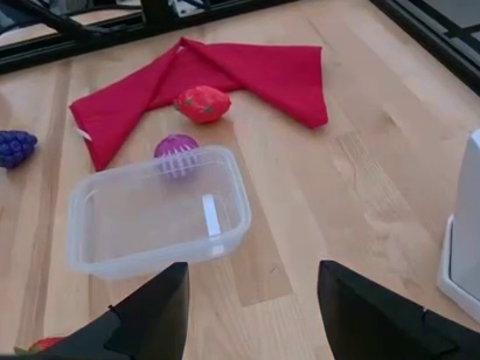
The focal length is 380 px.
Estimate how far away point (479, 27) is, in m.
2.14
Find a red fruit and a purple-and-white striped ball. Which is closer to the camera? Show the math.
Red fruit: pixel (203, 103), depth ~ 48.0 cm
Purple-and-white striped ball: pixel (176, 144), depth ~ 42.5 cm
Depths: 42.5 < 48.0
Closer to the camera: purple-and-white striped ball
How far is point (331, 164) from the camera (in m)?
0.43
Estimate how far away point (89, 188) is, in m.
0.41
